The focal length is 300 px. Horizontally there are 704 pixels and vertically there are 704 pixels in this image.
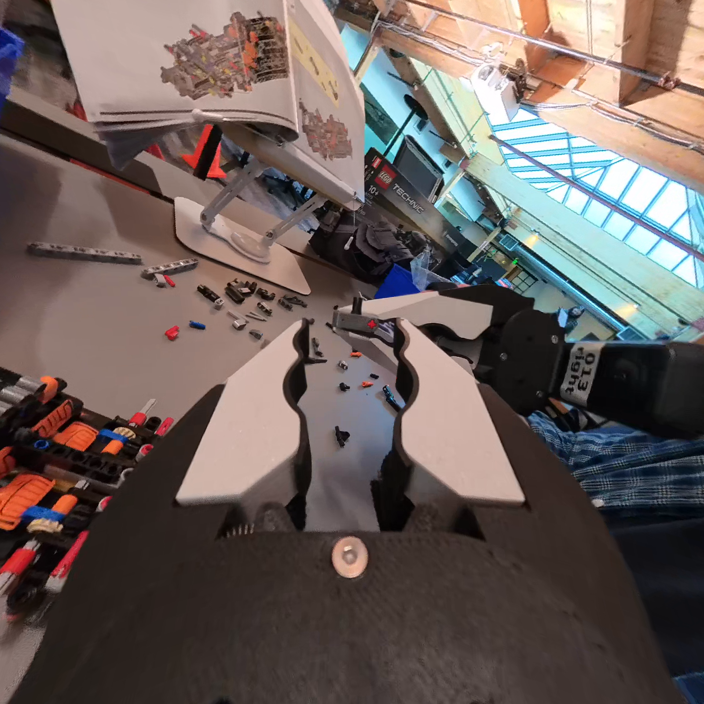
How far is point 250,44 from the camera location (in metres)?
0.29

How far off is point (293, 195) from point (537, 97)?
3580 mm

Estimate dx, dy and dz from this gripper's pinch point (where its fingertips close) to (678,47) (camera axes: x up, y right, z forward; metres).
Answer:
(2.791, 3.009, 2.574)

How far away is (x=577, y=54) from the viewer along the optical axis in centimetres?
296.1

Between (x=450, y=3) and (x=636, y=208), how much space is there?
13.872 feet

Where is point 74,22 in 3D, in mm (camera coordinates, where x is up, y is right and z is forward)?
(285, -239, 255)

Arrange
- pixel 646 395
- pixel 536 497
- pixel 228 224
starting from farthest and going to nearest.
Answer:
1. pixel 228 224
2. pixel 646 395
3. pixel 536 497

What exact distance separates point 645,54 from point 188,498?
514.7cm

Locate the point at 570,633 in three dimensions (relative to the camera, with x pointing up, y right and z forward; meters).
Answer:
(-0.039, 0.031, 0.041)

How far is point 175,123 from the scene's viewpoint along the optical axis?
282 millimetres

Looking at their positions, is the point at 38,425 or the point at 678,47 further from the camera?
the point at 678,47

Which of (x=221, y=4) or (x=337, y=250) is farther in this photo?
(x=337, y=250)

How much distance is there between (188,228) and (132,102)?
171 mm

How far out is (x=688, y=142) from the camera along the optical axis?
293.7cm

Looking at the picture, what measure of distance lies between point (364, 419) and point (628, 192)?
693.0cm

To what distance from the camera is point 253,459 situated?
0.07 meters

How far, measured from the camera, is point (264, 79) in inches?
11.89

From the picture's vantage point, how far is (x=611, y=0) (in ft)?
9.17

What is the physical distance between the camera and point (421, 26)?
491.6cm

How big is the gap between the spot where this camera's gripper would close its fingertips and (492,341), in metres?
0.11

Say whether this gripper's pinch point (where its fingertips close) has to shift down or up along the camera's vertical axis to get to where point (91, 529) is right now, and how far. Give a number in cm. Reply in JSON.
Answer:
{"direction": "down", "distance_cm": 4.9}

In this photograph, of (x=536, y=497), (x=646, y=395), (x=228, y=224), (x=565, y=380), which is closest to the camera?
(x=536, y=497)

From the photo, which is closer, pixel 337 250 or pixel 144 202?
pixel 144 202

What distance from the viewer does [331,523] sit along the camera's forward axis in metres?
0.25

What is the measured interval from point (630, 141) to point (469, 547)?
510.7cm

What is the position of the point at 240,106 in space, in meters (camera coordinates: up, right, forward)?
(0.244, -0.111, 0.294)

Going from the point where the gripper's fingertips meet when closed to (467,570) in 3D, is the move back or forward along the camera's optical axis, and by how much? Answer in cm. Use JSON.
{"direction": "back", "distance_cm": 10.4}
